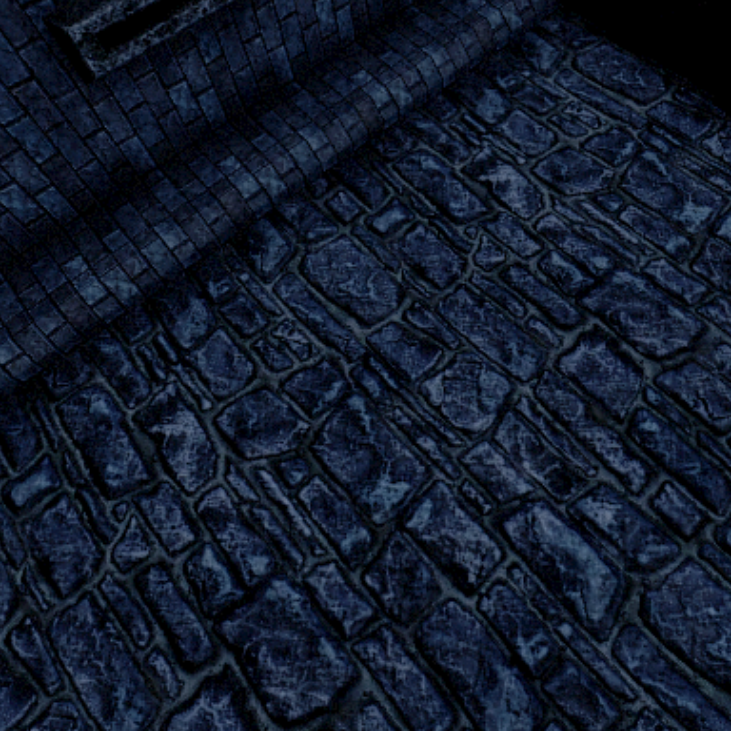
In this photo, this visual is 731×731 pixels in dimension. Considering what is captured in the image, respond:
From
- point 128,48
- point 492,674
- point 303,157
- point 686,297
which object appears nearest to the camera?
point 492,674

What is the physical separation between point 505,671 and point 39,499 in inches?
134

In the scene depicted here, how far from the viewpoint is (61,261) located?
16.5 feet

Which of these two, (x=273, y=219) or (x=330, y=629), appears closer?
(x=330, y=629)

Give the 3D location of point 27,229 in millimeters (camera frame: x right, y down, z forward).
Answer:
(-2689, -1121, 4947)

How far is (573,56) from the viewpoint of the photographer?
5.70m

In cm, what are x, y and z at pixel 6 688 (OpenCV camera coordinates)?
(-223, 198, 427)

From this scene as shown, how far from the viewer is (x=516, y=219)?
5075 millimetres

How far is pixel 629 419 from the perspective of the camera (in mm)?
4366

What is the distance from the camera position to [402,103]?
5.47 meters

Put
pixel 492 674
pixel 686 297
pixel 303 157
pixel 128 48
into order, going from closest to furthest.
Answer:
pixel 492 674, pixel 128 48, pixel 686 297, pixel 303 157

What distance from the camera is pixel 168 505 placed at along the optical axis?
14.9ft

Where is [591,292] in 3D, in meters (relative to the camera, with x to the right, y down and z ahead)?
(1.82, -0.61, 4.75)

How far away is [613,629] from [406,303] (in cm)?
264

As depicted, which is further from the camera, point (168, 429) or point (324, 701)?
point (168, 429)

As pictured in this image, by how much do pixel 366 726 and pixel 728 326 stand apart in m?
3.72

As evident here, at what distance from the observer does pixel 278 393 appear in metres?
4.76

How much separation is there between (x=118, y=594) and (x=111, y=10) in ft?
12.8

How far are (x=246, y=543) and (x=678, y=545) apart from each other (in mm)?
2872

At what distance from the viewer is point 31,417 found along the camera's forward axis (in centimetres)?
493

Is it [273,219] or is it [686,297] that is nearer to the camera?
[686,297]

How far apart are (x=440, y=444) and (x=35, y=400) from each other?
10.4 ft

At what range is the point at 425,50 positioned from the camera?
551 cm
